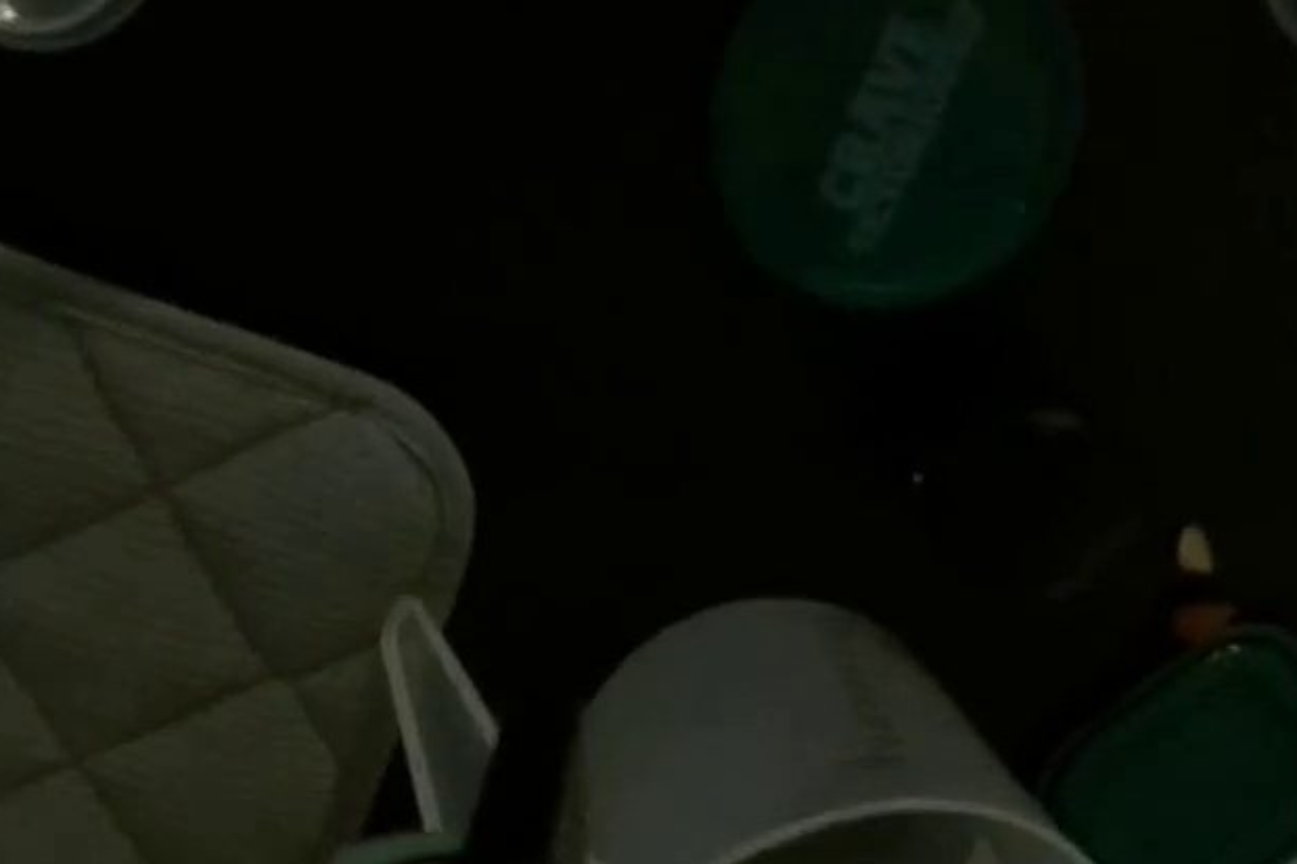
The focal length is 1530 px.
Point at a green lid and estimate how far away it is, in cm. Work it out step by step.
Location: (900, 76)
Edge pixels: (714, 110), (1080, 110)
Size in pixels = 1080 - 714 = 366 px
True size ≈ 8.6 cm
Distance from the camera = focal length × true size / size in pixels = 1530 × 8.6 / 366 = 36.0 cm
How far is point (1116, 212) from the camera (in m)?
0.369
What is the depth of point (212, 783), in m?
0.383
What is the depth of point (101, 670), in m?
0.363
